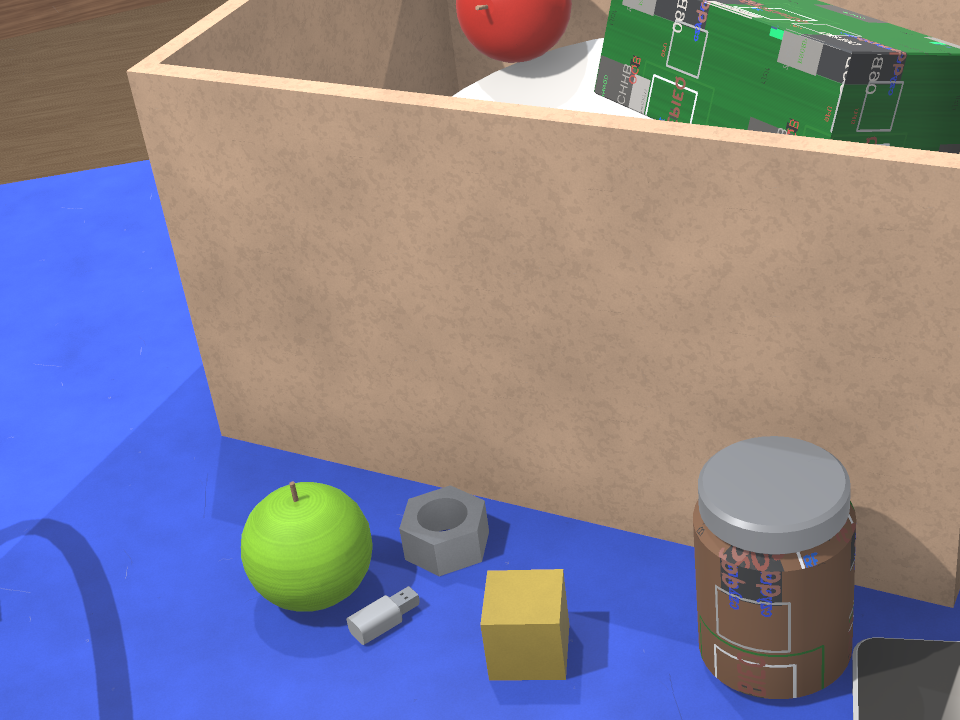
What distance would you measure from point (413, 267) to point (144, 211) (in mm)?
426

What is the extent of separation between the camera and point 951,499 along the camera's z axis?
66.3 cm

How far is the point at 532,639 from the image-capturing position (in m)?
0.674

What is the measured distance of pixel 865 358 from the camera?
0.642 metres

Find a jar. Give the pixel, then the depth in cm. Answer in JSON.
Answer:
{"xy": [775, 567], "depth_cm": 61.5}

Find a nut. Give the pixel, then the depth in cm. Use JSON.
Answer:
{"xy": [439, 543], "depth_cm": 74.0}

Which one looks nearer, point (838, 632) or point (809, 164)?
point (809, 164)

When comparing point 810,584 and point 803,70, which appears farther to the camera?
point 803,70

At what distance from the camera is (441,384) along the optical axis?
764 millimetres

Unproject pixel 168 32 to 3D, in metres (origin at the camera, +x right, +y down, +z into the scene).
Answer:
(-0.682, -0.717, 3.409)

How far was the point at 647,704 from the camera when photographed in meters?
0.670

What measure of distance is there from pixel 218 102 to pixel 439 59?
29.1 centimetres

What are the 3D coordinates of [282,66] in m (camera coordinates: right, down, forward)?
(-0.106, -0.158, 0.838)

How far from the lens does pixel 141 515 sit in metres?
0.816

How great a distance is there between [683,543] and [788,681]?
0.376ft

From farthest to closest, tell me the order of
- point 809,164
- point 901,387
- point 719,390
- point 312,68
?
1. point 312,68
2. point 719,390
3. point 901,387
4. point 809,164

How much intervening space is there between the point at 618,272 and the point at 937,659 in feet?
0.700

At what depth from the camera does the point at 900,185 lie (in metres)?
0.591

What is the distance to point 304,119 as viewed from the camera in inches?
27.89
